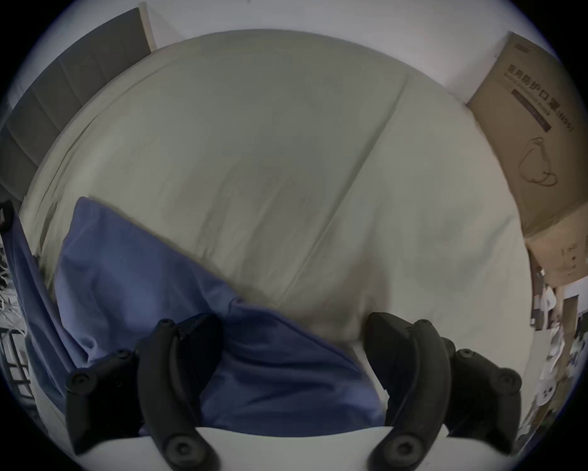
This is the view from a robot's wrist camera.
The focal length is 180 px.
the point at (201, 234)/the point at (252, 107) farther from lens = point at (252, 107)
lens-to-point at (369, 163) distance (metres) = 0.116
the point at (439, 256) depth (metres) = 0.099
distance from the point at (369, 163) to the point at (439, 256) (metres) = 0.083
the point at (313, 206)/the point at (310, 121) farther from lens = point at (310, 121)
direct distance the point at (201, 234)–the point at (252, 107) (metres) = 0.114
